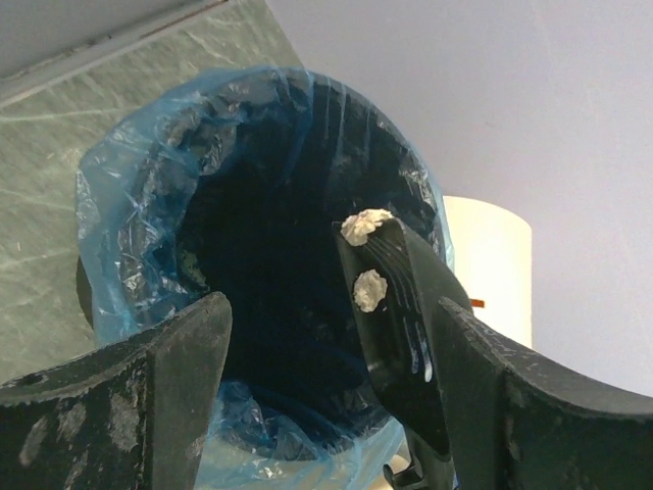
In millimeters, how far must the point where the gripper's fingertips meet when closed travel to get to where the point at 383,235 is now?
60

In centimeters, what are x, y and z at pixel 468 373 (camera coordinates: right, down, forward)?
(3.3, 3.0, 10.1)

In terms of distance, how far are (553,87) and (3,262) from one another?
0.561m

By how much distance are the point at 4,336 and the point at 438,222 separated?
0.383 meters

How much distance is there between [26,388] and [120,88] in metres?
0.474

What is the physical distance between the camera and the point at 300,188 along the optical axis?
1.240ft

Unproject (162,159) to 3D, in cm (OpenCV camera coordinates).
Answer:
(-7.8, -4.1, 21.5)

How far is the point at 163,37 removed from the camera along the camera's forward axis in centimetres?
50.8

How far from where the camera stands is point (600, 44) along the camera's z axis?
0.408 metres

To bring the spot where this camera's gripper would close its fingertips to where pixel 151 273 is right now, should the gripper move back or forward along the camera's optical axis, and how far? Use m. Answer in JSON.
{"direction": "forward", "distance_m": 0.060}

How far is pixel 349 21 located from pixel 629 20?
0.309 metres

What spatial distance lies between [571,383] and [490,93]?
1.632 feet

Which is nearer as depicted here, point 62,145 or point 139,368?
point 139,368

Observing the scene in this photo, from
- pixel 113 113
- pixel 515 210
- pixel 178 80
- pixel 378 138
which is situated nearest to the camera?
pixel 378 138

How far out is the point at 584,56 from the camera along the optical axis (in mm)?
423

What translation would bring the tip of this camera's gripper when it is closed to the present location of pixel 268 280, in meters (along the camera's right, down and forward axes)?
(-0.057, 0.016, 0.288)

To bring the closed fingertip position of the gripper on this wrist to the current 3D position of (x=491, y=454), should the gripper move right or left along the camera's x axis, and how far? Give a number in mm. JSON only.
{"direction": "right", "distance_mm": 31}

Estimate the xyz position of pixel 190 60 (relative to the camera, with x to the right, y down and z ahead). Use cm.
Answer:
(-15.9, -21.6, 52.5)

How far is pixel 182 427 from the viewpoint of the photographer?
10.7 centimetres

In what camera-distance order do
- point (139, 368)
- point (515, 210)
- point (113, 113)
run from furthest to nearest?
point (515, 210) > point (113, 113) > point (139, 368)

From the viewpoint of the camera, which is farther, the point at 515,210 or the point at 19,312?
the point at 515,210

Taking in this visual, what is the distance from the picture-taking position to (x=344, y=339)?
37.4cm

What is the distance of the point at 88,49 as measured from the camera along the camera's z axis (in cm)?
47.2

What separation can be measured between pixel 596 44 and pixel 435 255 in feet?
1.219

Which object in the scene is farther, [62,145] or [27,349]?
[62,145]

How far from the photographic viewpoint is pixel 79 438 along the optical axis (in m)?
0.067

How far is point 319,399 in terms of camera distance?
36.9 centimetres
